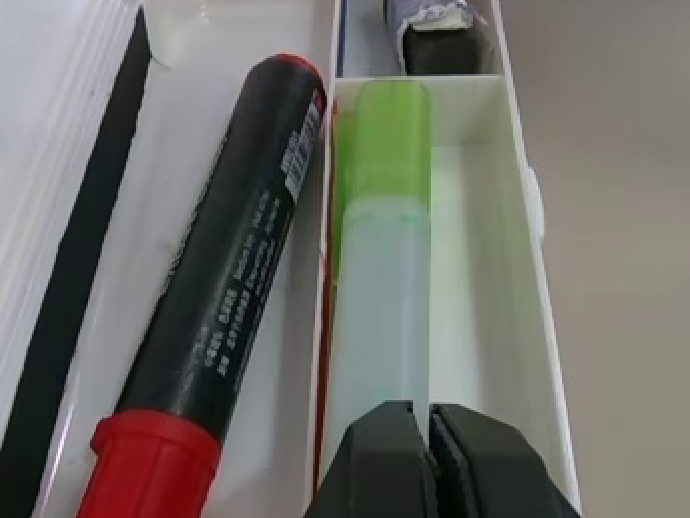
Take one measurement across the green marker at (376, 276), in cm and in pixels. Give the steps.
True span ≈ 1.7 cm
Edge pixels: (334, 275), (430, 279)
Span in pixels = √((430 - 334)² + (279 - 275)²) = 96 px
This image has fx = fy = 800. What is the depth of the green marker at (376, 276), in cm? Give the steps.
Distance = focal length × true span / span in pixels = 800 × 1.7 / 96 = 14.2 cm
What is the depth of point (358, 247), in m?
0.14
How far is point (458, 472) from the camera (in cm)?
7.9
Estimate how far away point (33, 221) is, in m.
0.15
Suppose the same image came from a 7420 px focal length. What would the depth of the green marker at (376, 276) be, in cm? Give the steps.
Distance = focal length × true span / span in pixels = 7420 × 1.7 / 96 = 131.4 cm
